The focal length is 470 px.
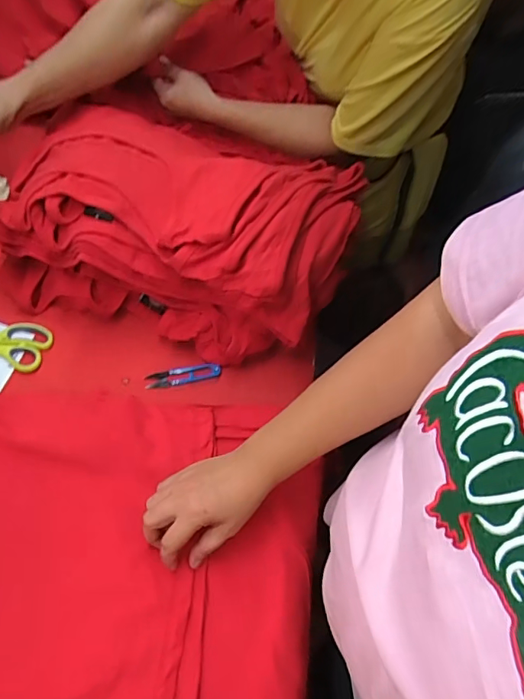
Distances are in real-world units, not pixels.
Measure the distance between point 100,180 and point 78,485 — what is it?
377 mm

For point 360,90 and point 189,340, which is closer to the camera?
point 189,340

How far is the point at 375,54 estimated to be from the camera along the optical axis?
0.792 meters

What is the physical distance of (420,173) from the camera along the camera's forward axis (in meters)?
1.092

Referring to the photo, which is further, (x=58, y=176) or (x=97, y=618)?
(x=58, y=176)

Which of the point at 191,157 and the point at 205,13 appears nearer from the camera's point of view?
the point at 191,157

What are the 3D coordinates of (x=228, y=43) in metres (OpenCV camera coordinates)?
(-0.079, -0.505, 0.978)

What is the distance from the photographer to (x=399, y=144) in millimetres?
915

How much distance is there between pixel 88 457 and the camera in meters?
0.519

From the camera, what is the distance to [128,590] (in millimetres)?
452

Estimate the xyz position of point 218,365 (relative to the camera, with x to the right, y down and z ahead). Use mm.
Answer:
(-68, 32, 662)

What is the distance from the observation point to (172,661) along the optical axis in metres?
0.424

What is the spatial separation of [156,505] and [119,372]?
0.229m

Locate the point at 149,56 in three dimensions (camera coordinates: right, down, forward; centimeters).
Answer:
(-19.2, -43.2, 84.4)

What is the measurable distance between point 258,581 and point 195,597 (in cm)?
7.3

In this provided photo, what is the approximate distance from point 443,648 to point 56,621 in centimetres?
37.3

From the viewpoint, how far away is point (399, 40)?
2.500 feet

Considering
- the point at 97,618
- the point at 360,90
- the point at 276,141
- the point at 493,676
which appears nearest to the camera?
the point at 493,676

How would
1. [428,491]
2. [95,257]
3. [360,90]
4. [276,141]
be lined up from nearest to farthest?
[428,491] < [95,257] < [360,90] < [276,141]

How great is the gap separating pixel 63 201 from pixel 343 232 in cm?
37.5

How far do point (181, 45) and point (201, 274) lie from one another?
19.41 inches

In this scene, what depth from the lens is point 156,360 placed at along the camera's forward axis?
65.4cm

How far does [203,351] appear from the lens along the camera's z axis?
65.7cm
